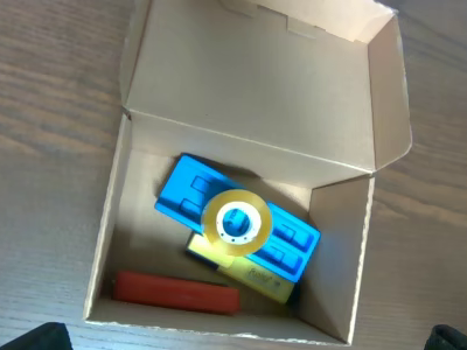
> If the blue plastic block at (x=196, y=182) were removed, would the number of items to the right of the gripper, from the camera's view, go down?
No.
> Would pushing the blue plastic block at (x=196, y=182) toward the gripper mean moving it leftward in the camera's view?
No.
